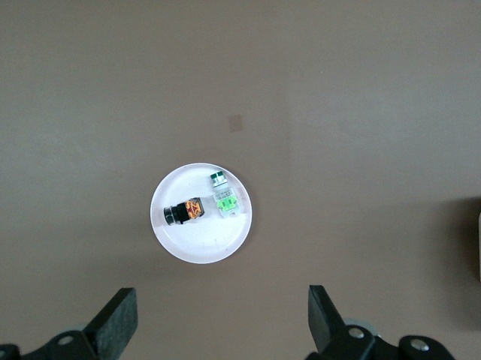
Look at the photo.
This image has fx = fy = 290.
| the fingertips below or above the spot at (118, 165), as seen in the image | Below. |
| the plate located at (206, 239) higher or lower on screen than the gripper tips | Higher. |
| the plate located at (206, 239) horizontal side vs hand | Left. |
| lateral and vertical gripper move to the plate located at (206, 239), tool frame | 59 mm left and 77 mm down. |
